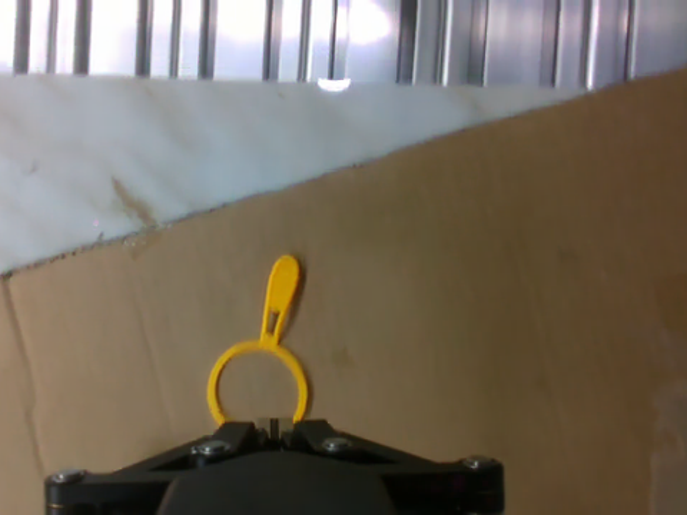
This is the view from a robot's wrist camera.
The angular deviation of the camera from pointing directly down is 2°.
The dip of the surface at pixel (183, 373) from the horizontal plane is 1°.
